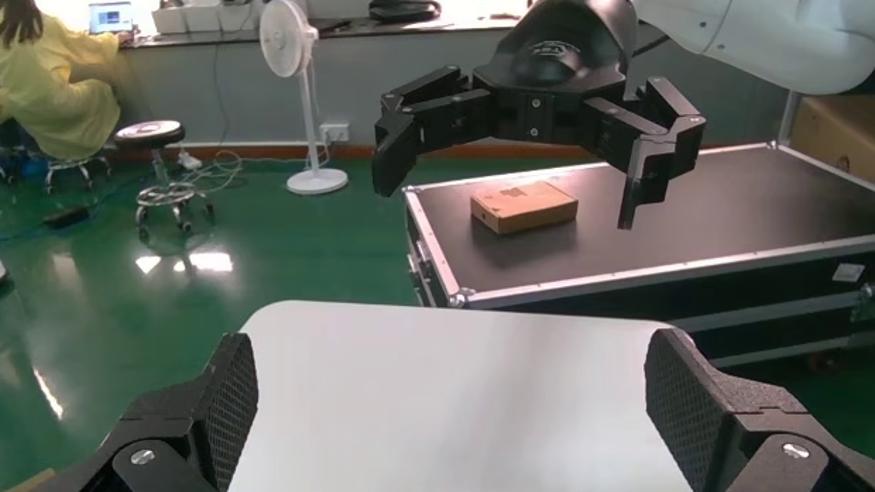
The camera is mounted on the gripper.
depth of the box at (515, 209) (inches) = 64.2
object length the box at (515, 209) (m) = 0.270
